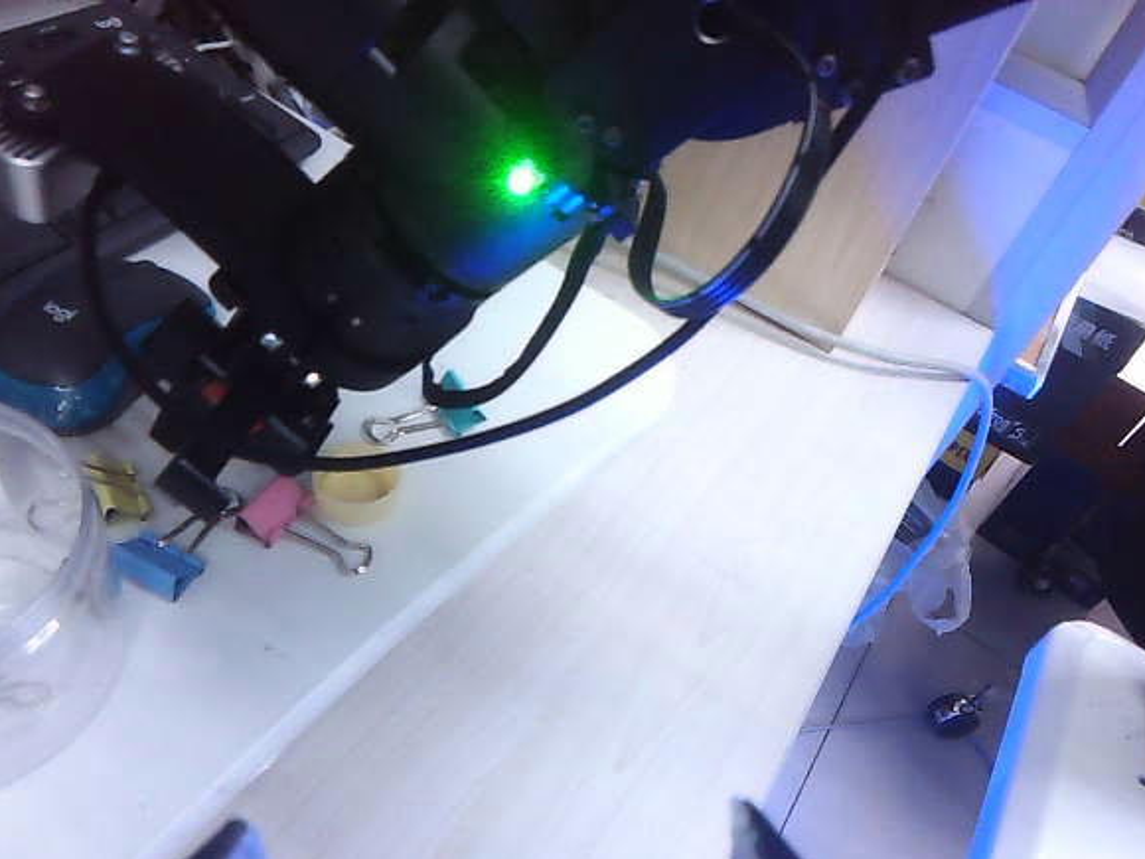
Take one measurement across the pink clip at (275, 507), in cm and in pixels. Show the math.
Actual span ≈ 2.6 cm
Edge pixels: (251, 532), (299, 483)
Span in the image = √((299 - 251)² + (532 - 483)²) = 69 px
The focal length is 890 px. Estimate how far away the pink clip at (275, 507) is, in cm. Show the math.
Distance from the camera = focal length · actual span / span in the image = 890 · 2.6 / 69 = 33.5 cm
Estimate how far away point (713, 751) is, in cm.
38.4
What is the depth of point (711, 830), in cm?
36.1
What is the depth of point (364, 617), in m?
0.321
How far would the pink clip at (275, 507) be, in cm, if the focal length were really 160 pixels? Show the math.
Distance from the camera = focal length · actual span / span in the image = 160 · 2.6 / 69 = 6.0 cm
